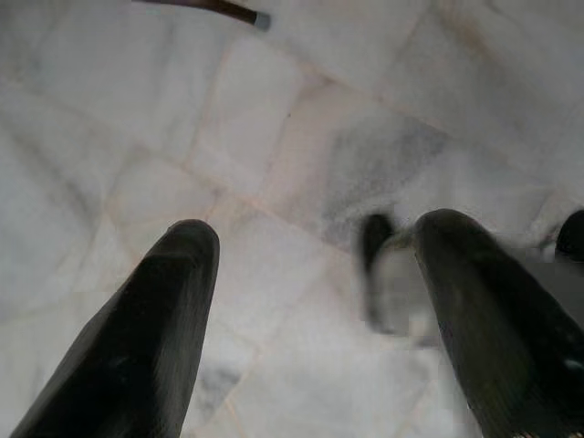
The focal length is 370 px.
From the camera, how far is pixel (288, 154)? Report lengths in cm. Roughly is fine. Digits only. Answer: 64
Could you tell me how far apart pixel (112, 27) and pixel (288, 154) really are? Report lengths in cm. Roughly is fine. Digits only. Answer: 49
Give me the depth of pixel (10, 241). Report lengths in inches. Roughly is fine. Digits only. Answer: 30
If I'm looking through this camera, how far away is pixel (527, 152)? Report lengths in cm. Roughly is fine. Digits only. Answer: 59
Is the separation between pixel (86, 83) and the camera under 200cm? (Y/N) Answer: Y
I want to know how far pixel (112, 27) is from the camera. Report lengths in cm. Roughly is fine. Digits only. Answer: 77
